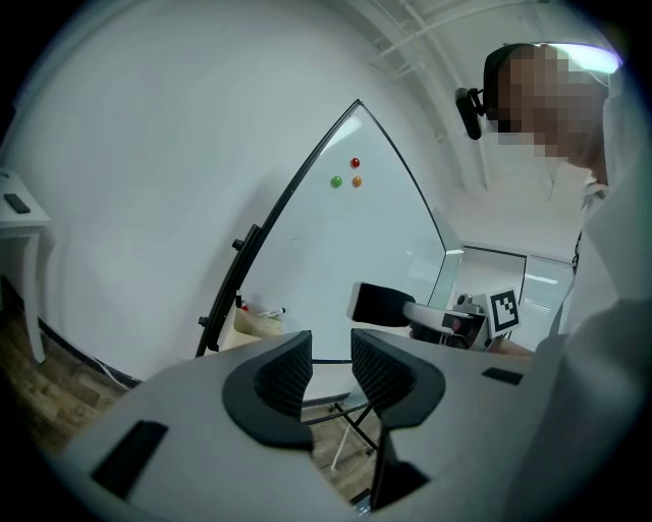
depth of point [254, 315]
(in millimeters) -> 296 mm
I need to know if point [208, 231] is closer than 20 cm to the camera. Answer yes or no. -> no
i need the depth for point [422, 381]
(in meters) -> 0.048 m
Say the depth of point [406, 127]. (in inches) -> 44.7 in
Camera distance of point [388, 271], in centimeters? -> 61.2 cm
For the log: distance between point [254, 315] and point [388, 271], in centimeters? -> 52.1 cm
